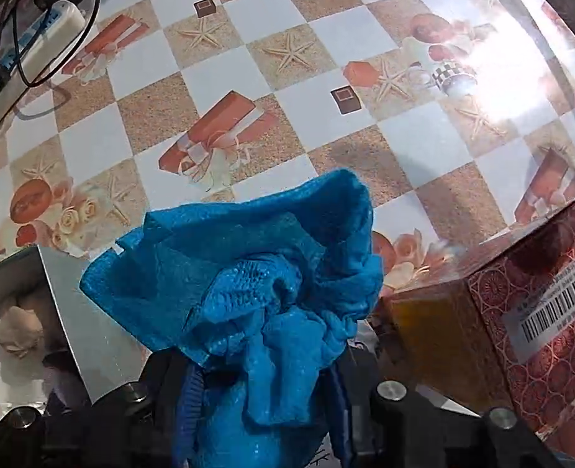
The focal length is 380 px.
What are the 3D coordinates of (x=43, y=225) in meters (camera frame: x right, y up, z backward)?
(-0.218, 0.007, -0.292)

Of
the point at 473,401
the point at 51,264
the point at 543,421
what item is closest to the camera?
the point at 543,421

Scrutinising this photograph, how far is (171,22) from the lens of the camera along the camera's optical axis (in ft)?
1.087

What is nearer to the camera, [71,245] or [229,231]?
[229,231]

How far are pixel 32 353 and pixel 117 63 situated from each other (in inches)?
10.93

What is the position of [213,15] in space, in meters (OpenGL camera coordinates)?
(-0.071, 0.219, -0.332)

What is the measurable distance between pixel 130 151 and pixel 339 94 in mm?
188

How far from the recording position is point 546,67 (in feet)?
1.044

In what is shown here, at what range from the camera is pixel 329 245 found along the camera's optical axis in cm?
10.0

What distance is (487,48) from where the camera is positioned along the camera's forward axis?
0.323 metres

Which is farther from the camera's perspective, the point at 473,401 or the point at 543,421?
the point at 473,401

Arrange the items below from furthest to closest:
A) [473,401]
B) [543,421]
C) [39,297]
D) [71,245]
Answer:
[71,245] > [39,297] > [473,401] > [543,421]

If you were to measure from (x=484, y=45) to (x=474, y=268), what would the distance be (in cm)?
30.4

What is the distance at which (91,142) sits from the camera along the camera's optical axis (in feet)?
1.007

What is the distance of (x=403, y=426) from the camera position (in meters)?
0.069

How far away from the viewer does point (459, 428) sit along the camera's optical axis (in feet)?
0.234

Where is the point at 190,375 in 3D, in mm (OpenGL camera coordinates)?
(-23, -34, -85)

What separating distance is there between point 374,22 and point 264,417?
1.192 ft

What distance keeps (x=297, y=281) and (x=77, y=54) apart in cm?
38.2

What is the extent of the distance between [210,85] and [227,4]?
10.4 centimetres

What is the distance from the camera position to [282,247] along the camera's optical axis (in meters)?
0.102

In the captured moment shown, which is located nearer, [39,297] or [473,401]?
[473,401]

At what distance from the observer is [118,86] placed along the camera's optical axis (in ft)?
1.041
